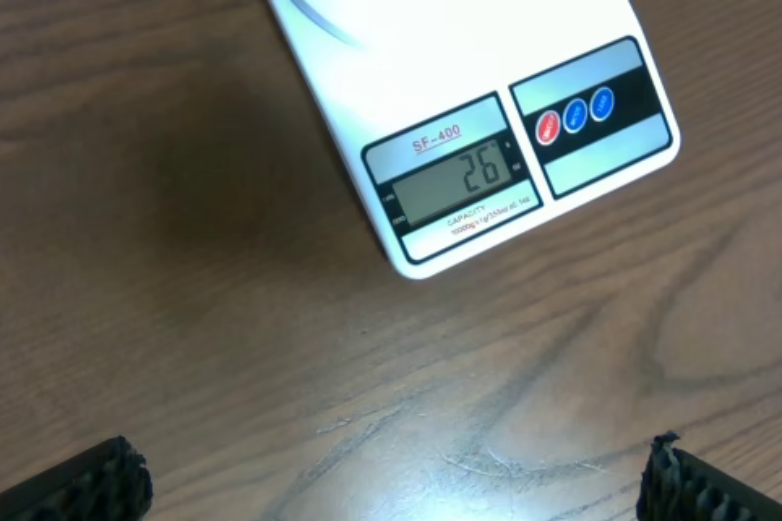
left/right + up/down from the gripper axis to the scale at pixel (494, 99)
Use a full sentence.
Move the gripper 1.7 inches to the right and 1.8 inches up.
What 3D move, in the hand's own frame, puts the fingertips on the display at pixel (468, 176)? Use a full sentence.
The three-part move needed to put the fingertips on the display at pixel (468, 176) is 1.2 inches to the right, 0.6 inches up and 6.3 inches forward.
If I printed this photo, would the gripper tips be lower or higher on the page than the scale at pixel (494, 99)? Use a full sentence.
The gripper tips are lower in the photo.
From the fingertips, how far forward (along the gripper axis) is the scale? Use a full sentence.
The gripper's remaining advance to be level with the scale is 6.9 inches.
